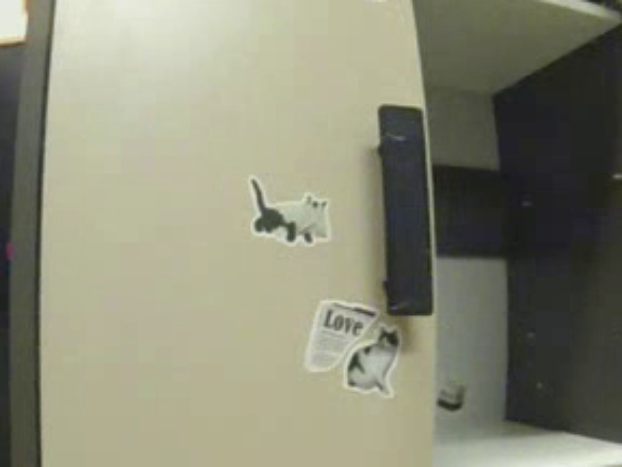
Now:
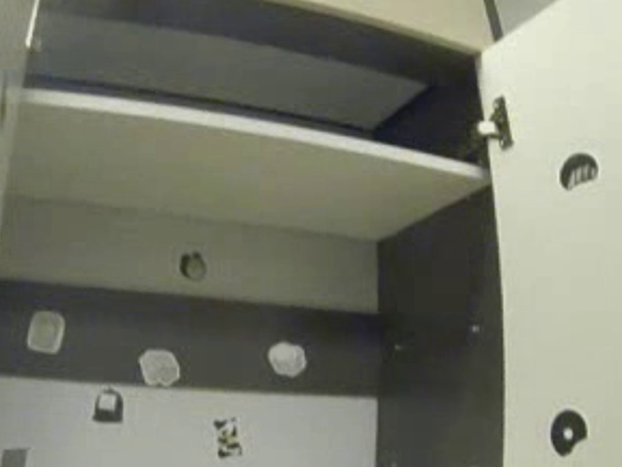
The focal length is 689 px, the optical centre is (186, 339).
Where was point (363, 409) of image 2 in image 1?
[492, 273]
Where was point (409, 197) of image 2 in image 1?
[526, 41]
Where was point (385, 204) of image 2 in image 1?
[500, 51]
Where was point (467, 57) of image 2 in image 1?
out of view
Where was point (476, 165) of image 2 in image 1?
[601, 4]
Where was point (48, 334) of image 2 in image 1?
hidden
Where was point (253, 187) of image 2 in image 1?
hidden
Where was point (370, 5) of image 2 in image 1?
out of view
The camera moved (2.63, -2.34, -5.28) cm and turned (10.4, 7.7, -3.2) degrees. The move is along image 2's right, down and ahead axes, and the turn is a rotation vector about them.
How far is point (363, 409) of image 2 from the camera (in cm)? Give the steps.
Same point in image 1: (492, 273)
Lens distortion: too large to triangulate
Depth by eye ≈ 79.9 cm
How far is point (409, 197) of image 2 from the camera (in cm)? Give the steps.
Same point in image 1: (526, 41)
Lens distortion: too large to triangulate
Depth by eye ≈ 69.8 cm
